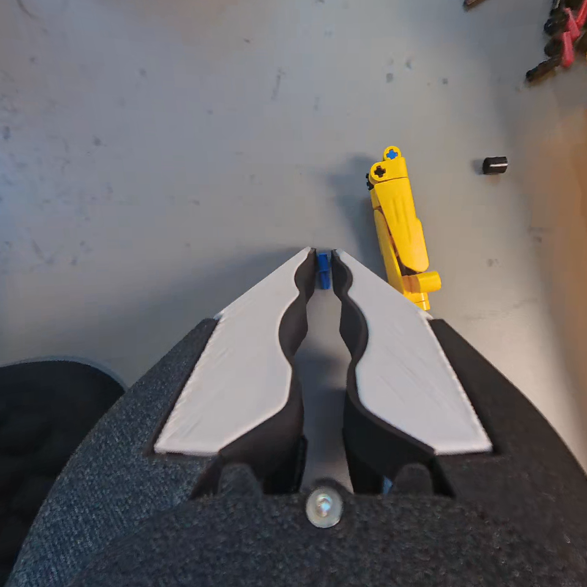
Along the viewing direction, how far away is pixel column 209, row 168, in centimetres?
Its depth is about 16.4 centimetres.
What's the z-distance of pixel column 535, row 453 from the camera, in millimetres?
Roughly 59 millimetres.
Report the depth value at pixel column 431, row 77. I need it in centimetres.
It's roughly 15.8 centimetres from the lens.
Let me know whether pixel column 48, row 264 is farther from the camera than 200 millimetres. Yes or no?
No
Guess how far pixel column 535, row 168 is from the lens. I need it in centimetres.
It's about 14.8 centimetres away.
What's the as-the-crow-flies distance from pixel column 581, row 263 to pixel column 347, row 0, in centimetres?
Somewhere around 17.2 centimetres.
